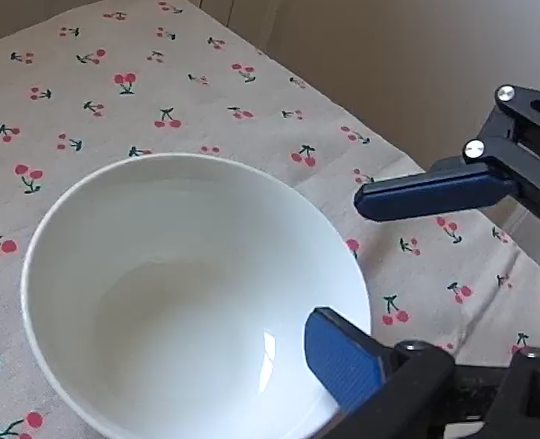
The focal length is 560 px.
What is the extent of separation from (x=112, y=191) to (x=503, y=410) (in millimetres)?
144

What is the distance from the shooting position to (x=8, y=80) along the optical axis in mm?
268

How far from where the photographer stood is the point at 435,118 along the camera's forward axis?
704 mm

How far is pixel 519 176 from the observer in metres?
0.170

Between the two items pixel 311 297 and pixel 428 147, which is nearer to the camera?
pixel 311 297

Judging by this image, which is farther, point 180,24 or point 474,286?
point 180,24

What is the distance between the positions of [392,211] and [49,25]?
0.786ft

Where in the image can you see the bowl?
(194, 308)

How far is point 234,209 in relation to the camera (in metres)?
0.204

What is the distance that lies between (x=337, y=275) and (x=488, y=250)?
0.138m

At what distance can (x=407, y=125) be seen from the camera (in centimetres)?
73.6

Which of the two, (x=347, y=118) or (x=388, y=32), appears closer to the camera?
(x=347, y=118)

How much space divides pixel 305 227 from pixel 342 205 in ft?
0.267

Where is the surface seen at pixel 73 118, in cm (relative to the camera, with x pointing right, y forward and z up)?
(-9.9, 26.6, 5.2)

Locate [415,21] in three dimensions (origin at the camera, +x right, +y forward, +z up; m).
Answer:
(0.191, 0.650, 0.239)

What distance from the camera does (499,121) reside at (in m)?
0.190

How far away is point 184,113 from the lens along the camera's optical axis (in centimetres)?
29.1

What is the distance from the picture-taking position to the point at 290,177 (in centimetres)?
27.8
